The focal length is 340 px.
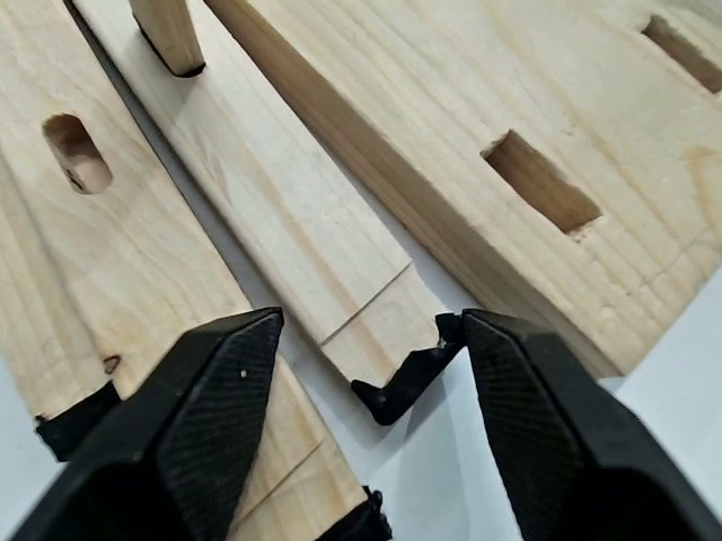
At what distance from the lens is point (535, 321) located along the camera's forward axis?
0.106 m

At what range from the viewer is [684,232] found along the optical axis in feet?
0.343

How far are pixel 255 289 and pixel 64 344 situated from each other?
5.2cm

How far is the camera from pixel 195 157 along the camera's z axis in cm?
10.9

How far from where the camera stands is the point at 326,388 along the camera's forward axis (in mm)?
110

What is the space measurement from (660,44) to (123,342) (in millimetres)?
226

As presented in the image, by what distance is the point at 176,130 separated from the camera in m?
0.111

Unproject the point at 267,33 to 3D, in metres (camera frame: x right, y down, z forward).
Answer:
(-0.037, -0.096, 0.124)

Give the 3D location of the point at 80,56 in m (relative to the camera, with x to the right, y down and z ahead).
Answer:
(-0.098, -0.082, 0.115)

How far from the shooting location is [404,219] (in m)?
0.128

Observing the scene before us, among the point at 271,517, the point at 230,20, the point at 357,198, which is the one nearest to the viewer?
the point at 271,517

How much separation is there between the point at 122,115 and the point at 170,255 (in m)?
0.053

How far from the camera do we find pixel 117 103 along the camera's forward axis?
11.2cm

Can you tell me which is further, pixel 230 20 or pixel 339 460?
pixel 230 20

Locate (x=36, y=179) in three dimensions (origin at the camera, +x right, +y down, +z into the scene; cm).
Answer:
(-9.8, -3.5, 10.0)

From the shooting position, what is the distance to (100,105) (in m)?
0.111

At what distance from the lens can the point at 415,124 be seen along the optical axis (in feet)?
0.367

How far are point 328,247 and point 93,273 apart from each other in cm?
6.6

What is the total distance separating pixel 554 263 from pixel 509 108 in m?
0.057

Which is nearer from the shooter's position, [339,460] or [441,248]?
[339,460]

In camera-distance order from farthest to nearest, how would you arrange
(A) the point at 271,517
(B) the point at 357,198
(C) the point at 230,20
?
1. (C) the point at 230,20
2. (B) the point at 357,198
3. (A) the point at 271,517

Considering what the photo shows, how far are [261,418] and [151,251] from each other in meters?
0.059

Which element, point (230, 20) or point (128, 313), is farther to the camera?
point (230, 20)
